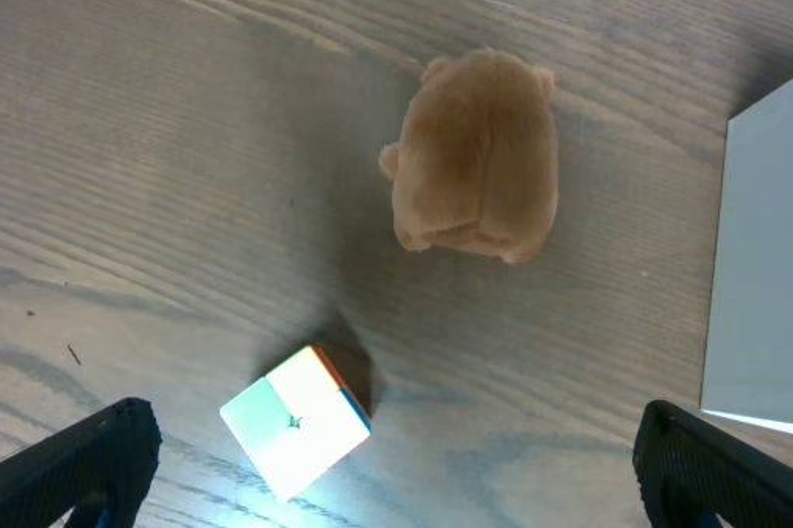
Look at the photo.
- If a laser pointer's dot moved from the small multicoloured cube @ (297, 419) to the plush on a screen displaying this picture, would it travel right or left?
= right
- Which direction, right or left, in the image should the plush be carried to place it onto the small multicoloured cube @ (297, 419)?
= left
